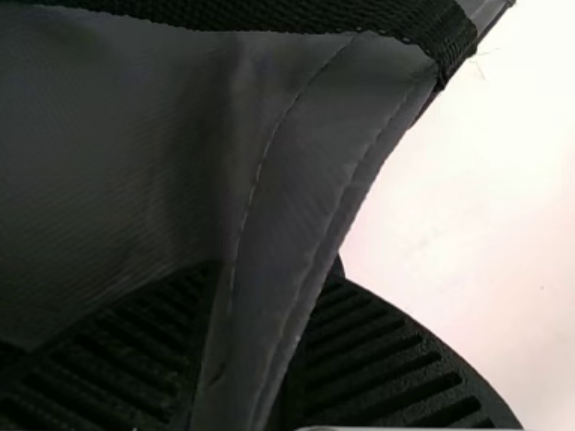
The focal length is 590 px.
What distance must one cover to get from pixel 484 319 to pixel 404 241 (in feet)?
0.283

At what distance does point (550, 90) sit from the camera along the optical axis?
1.564 ft

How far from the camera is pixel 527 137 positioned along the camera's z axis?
1.493 ft

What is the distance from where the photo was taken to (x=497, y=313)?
16.24 inches

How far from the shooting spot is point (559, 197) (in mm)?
464

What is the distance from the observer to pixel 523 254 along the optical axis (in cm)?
43.3

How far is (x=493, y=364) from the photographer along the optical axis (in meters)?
0.403

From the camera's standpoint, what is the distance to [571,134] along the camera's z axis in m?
0.483

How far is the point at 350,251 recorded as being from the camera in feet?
1.179

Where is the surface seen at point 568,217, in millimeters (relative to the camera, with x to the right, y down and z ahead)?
(226, 1, 465)

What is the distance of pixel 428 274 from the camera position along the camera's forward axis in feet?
1.269

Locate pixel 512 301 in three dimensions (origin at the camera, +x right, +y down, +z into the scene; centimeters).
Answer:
(16.4, 6.2, 42.1)

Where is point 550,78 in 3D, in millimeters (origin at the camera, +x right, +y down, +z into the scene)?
(217, -113, 480)
